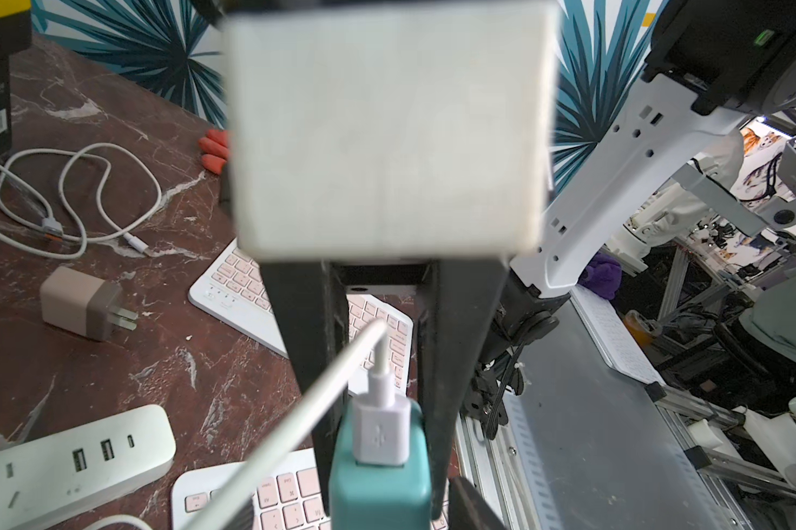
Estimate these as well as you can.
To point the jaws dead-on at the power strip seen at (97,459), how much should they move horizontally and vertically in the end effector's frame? Left: 150 mm, then down: 97 mm
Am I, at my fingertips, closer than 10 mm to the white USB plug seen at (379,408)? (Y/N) N
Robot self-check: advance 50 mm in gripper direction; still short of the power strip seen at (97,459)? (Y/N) Y
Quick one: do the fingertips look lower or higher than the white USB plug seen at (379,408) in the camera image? Lower
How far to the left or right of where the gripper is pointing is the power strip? Left: 150 mm
